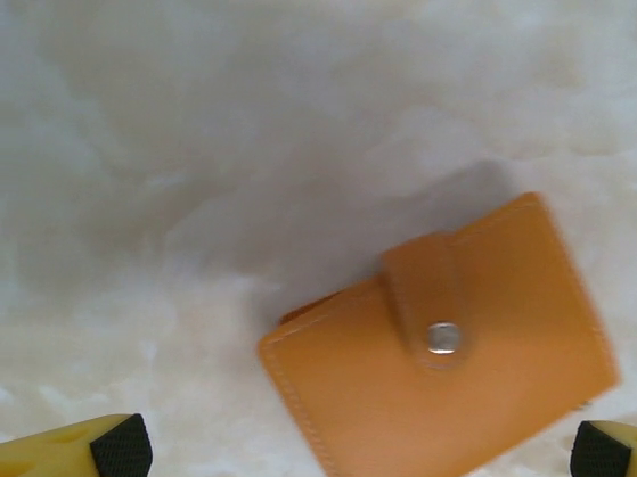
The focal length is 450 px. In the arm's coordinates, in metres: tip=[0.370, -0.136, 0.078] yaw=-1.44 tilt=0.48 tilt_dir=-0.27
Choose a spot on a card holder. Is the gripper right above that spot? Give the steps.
Card holder: pixel (422, 370)
Spot straight below the gripper: (331, 386)
Error right in the picture ≈ 0.029 m
Error up in the picture ≈ 0.004 m
Picture right, in the arm's axes = (cos(yaw), sin(yaw)) = (cos(-1.44), sin(-1.44)) = (0.130, -0.991)
Picture up, in the arm's axes = (-sin(yaw), cos(yaw)) = (0.991, 0.130)
Move = error right × picture right + error up × picture up = 0.029 × (0.130, -0.991) + 0.004 × (0.991, 0.130) = (0.008, -0.028) m
New position = tip + move = (0.370, -0.136) + (0.008, -0.028) = (0.378, -0.164) m
Length of the move = √(0.008² + (-0.028)²) = 0.029 m
Lined up (within 0.02 m)? 0.029 ≥ 0.02, so no
